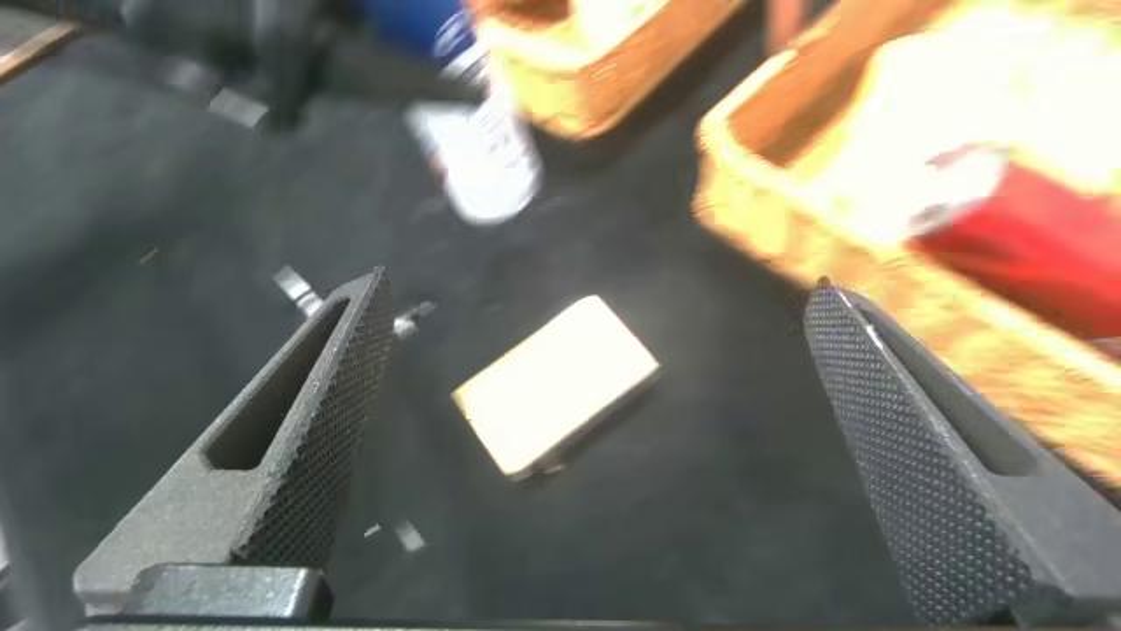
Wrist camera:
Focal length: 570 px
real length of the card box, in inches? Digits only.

4.2

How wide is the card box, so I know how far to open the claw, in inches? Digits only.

2.5

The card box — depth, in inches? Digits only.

12.8

